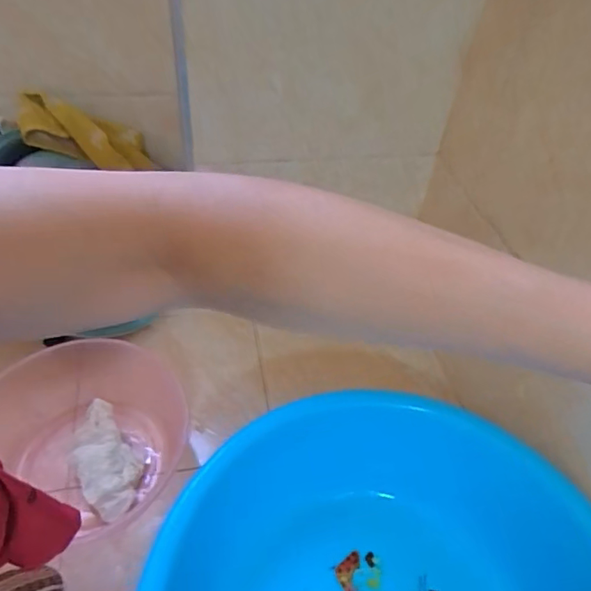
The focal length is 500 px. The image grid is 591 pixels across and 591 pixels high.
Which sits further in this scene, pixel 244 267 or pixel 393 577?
pixel 393 577

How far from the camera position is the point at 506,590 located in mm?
594

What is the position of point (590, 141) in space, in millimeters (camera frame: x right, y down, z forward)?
(304, -159, 512)

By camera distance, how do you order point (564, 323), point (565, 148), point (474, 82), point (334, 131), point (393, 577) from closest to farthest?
point (564, 323), point (565, 148), point (393, 577), point (474, 82), point (334, 131)

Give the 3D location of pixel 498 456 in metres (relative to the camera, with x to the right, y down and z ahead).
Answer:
(0.252, 0.199, 0.616)

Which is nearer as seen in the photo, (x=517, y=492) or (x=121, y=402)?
(x=517, y=492)

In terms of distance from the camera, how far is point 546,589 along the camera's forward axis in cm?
57.2

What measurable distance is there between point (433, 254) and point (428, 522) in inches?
21.96

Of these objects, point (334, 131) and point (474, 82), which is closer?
point (474, 82)

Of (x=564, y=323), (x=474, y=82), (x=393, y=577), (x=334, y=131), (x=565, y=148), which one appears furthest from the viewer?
(x=334, y=131)

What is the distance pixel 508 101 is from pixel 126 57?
1.974 feet

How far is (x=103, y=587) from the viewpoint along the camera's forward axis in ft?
2.02

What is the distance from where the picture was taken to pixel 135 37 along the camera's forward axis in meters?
0.80

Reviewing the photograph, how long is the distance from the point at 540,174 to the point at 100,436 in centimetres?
66.1

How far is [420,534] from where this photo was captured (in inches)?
25.80

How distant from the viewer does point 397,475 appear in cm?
67.2

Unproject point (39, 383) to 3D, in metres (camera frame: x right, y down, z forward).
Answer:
(-0.393, 0.135, 0.764)

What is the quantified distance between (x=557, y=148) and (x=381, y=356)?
0.43 meters

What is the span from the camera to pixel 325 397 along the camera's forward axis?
622mm

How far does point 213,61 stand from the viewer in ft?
2.26

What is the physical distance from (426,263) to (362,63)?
0.62 meters

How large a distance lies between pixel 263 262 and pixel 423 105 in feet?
2.26

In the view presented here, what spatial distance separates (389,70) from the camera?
0.75m
